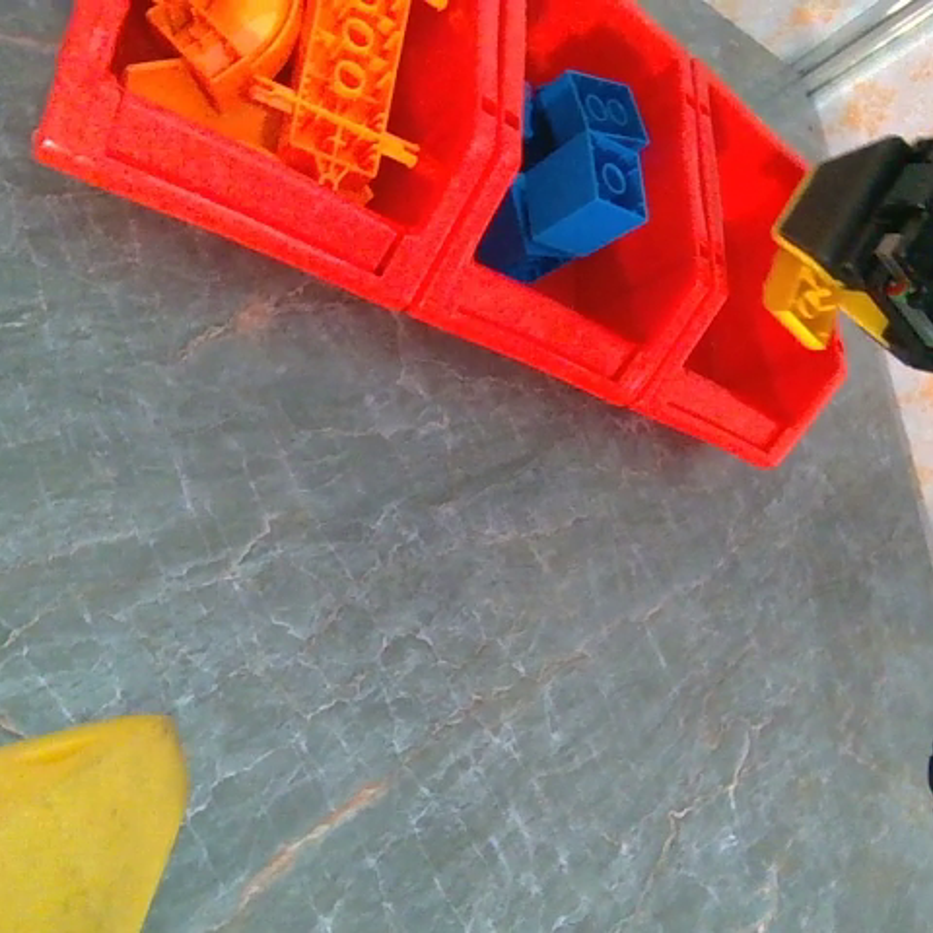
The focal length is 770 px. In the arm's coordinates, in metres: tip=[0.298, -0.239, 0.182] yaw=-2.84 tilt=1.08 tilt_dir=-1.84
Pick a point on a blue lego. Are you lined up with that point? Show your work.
Blue lego: at (506, 251)
Going straight down, the gripper lands at: (122, 764)
Error right in the image ≈ 0.108 m
Error up in the image ≈ 0.209 m
Image right, in the arm's axes = (cos(yaw), sin(yaw)) = (cos(-2.84), sin(-2.84)) = (-0.955, -0.297)
Image up, in the arm's axes = (-sin(yaw), cos(yaw)) = (0.297, -0.955)
Move = error right × image right + error up × image up = 0.108 × (-0.955, -0.297) + 0.209 × (0.297, -0.955) = (-0.041, -0.232) m
New position = tip + move = (0.298, -0.239) + (-0.041, -0.232) = (0.257, -0.471) m
Distance to move = √((-0.041)² + (-0.232)²) = 0.236 m
Lined up (within 0.02 m)? 0.236 ≥ 0.02, so no
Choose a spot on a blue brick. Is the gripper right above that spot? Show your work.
Blue brick: at (584, 193)
Going straight down, the gripper lands at: (122, 764)
Error right in the image ≈ 0.107 m
Error up in the image ≈ 0.211 m
Image right, in the arm's axes = (cos(yaw), sin(yaw)) = (cos(-2.84), sin(-2.84)) = (-0.955, -0.297)
Image up, in the arm's axes = (-sin(yaw), cos(yaw)) = (0.297, -0.955)
Move = error right × image right + error up × image up = 0.107 × (-0.955, -0.297) + 0.211 × (0.297, -0.955) = (-0.040, -0.233) m
New position = tip + move = (0.298, -0.239) + (-0.040, -0.233) = (0.258, -0.472) m
Distance to move = √((-0.040)² + (-0.233)²) = 0.236 m
Lined up (within 0.02 m)? 0.236 ≥ 0.02, so no
